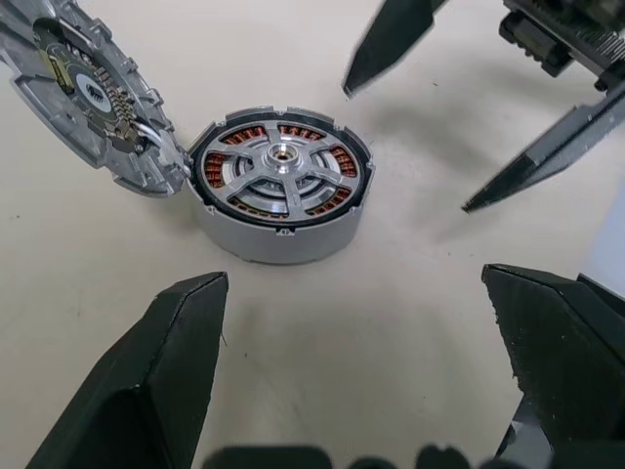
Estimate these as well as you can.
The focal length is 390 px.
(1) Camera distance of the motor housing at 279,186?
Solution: 17.4 cm
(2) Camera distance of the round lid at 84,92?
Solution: 12.9 cm
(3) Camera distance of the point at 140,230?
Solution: 18.0 cm
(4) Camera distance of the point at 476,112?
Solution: 27.5 cm
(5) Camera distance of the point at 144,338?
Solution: 6.8 cm
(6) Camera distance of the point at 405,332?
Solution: 16.5 cm
